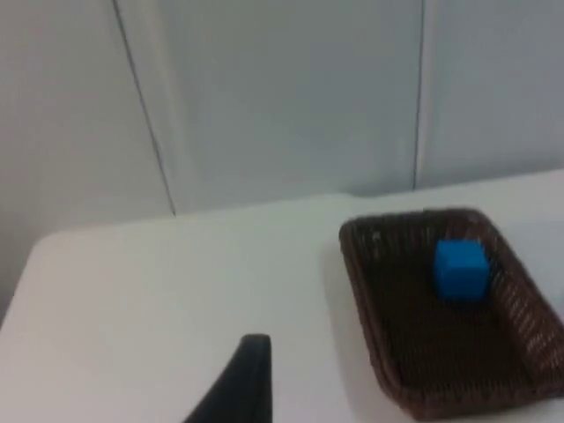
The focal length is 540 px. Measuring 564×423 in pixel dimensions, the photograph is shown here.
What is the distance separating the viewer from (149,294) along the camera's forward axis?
2.354 feet

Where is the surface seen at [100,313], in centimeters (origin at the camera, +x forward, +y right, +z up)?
(69.6, -23.7, -11.8)

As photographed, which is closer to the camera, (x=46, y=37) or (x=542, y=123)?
(x=46, y=37)

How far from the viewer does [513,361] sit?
1.867 ft

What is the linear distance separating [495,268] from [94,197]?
576mm

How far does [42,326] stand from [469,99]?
67.6 cm

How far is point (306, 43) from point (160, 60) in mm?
195

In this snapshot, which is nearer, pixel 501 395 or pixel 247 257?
pixel 501 395

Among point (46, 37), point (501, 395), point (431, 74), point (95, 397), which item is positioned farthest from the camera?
point (431, 74)

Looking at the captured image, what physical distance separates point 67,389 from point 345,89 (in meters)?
0.53

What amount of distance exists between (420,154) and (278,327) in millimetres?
394

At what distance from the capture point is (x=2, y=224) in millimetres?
829

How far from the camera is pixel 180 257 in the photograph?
2.550 feet

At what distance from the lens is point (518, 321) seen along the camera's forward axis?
583 millimetres

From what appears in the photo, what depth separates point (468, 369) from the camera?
56.5 cm

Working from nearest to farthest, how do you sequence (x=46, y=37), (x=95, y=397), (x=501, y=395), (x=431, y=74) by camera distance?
(x=501, y=395), (x=95, y=397), (x=46, y=37), (x=431, y=74)

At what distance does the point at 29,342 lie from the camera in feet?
2.17

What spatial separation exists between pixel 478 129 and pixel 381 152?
0.16 m

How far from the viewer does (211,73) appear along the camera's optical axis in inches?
29.13

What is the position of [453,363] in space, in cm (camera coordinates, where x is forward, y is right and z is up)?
(57.3, 17.7, -15.0)

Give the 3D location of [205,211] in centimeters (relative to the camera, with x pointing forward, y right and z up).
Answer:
(87.1, -12.9, 1.6)

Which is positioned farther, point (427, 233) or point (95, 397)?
point (427, 233)

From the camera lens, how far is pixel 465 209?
703 mm
